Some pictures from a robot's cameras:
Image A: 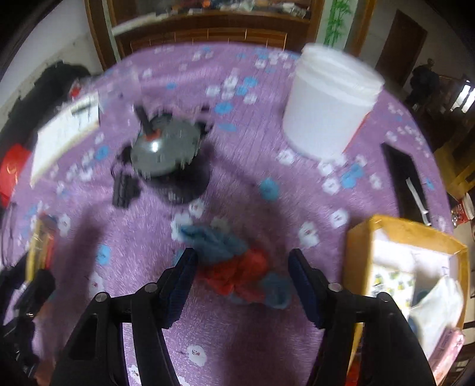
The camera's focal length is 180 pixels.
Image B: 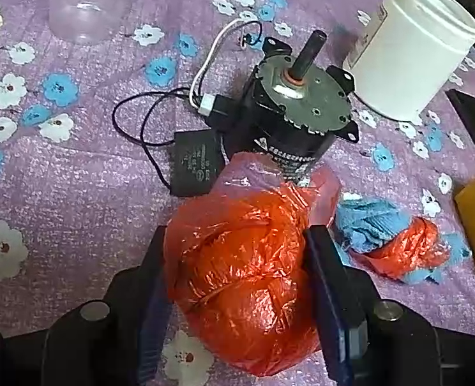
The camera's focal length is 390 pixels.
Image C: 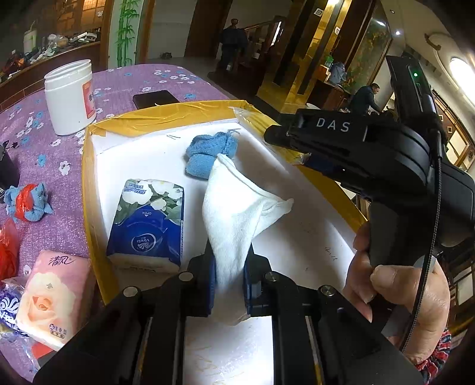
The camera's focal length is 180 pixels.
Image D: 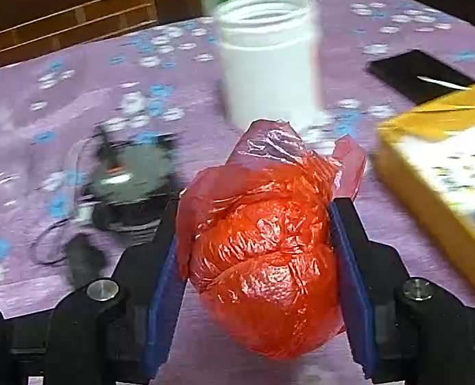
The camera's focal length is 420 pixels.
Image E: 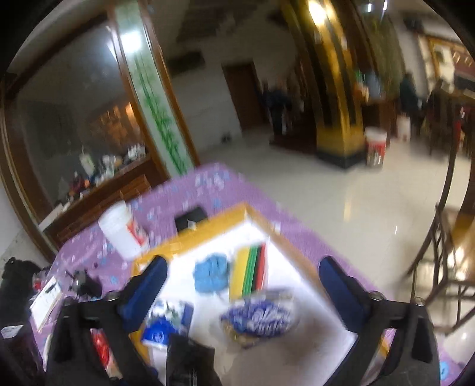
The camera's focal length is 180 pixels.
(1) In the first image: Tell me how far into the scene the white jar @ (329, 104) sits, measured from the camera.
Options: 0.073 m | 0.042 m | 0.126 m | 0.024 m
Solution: 0.126 m
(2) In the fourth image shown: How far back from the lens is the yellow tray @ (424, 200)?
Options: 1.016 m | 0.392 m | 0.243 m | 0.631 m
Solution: 0.243 m
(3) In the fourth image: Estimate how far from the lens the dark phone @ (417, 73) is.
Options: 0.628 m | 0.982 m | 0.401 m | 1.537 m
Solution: 0.401 m
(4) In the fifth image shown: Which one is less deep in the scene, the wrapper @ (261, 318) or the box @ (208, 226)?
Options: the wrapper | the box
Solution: the wrapper
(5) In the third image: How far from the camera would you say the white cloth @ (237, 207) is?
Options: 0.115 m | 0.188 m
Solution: 0.115 m
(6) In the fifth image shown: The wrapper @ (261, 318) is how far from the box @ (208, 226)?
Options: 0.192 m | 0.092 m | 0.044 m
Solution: 0.192 m
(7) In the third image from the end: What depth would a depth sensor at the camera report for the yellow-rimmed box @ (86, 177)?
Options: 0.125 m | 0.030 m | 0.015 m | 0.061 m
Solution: 0.125 m
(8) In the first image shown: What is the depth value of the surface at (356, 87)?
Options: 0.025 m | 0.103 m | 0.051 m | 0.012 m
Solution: 0.103 m
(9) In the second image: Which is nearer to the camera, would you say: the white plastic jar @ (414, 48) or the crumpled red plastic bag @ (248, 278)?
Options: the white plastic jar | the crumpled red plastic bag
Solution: the crumpled red plastic bag
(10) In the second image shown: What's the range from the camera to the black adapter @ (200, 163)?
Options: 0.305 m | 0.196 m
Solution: 0.196 m
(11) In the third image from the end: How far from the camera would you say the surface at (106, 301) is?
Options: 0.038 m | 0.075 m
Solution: 0.075 m
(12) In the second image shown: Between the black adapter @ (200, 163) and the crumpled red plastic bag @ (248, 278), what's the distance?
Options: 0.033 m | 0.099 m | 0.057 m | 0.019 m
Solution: 0.099 m
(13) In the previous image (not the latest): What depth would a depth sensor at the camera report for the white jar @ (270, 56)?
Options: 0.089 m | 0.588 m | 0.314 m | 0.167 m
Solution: 0.314 m
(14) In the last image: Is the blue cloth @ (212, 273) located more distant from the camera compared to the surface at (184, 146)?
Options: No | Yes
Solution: No
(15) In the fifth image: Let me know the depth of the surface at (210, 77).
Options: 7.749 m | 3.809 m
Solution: 3.809 m
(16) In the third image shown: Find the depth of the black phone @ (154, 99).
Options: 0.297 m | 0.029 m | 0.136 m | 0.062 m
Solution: 0.297 m
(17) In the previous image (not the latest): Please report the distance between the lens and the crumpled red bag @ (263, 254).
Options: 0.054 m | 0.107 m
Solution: 0.107 m
